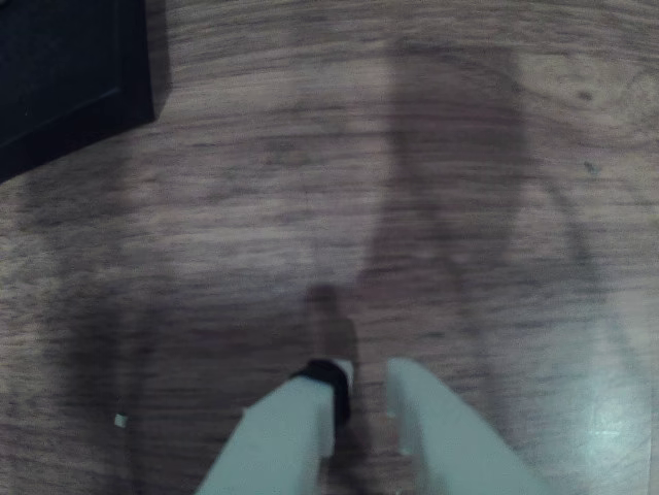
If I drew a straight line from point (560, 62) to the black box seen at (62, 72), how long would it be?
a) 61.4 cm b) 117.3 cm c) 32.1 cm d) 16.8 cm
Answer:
d
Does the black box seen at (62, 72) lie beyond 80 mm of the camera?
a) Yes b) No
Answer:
a
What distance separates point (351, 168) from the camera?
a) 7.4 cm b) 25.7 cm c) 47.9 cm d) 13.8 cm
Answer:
d
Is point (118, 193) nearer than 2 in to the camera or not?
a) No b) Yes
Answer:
a
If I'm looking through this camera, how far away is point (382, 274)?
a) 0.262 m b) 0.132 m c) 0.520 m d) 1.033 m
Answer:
b
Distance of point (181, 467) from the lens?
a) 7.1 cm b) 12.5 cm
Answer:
b
